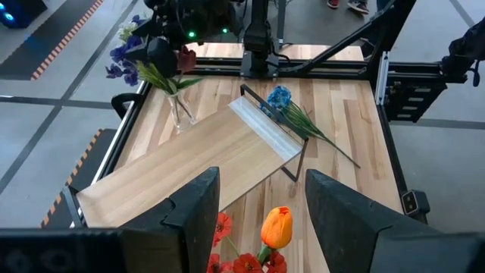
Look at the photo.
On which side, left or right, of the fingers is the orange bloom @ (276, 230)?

right

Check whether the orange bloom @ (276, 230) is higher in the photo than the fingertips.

no

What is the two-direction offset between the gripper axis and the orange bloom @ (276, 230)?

right 24 millimeters, down 121 millimeters

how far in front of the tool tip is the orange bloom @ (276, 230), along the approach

109 millimeters

